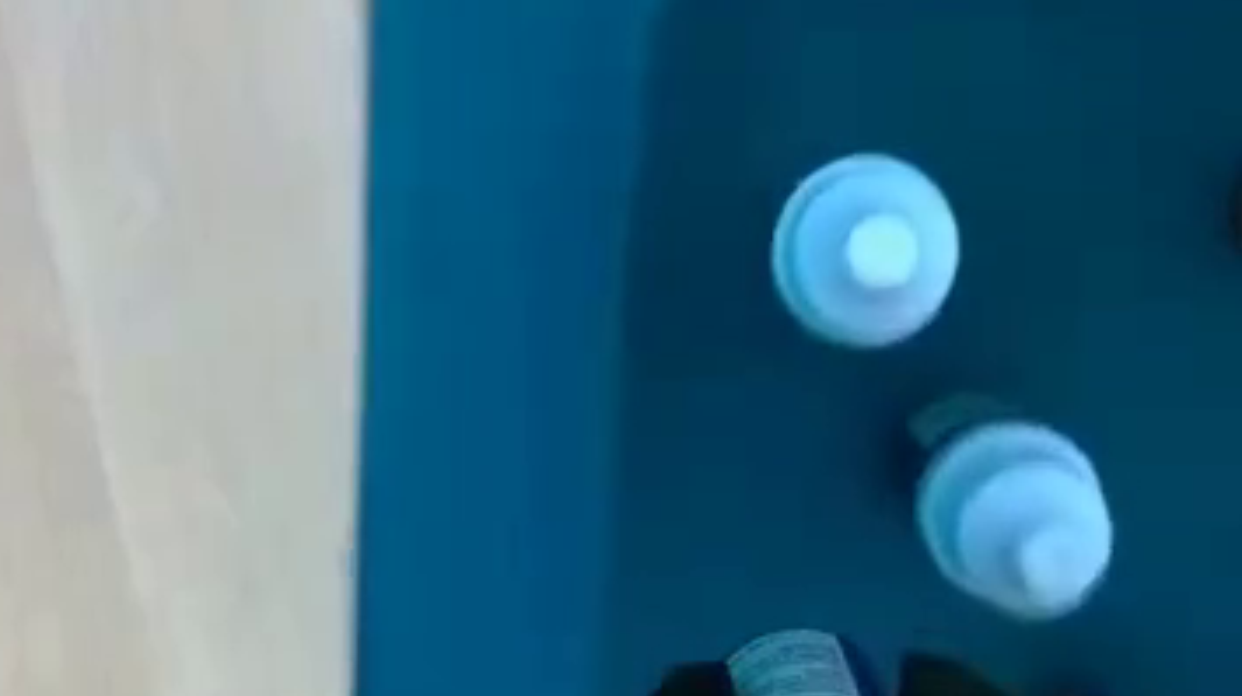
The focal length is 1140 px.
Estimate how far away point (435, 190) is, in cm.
14.2
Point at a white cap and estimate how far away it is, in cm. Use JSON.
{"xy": [865, 232], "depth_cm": 10.9}
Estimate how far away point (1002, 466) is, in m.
0.114
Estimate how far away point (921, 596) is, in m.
0.150
